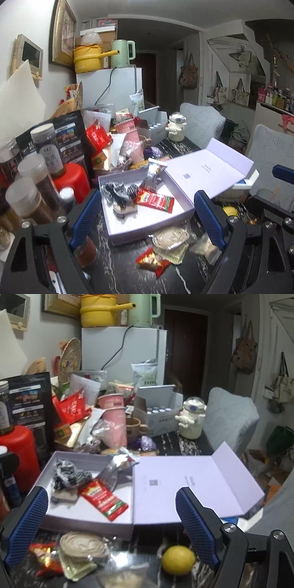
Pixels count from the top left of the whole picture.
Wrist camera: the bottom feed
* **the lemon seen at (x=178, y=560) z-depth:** 0.26 meters
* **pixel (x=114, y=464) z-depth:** 0.45 meters
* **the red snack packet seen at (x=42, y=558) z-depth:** 0.24 meters
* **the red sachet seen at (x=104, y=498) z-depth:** 0.41 meters
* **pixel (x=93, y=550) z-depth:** 0.28 meters
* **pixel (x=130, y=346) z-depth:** 0.99 meters
